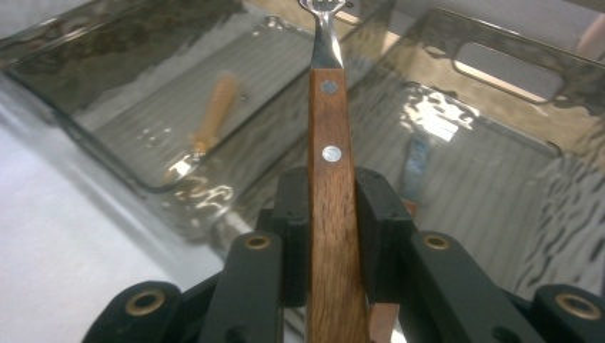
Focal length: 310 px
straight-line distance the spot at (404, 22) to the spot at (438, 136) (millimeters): 108
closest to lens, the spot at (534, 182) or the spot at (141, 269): spot at (141, 269)
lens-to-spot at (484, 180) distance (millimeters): 252
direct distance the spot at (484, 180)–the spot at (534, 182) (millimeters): 42
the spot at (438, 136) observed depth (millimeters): 277
